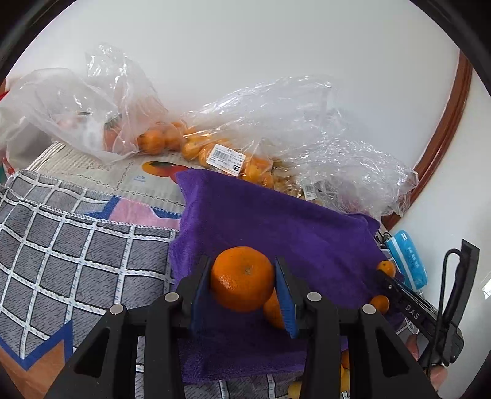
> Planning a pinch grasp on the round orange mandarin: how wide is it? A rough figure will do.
0.04 meters.
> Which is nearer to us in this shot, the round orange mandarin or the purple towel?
The round orange mandarin.
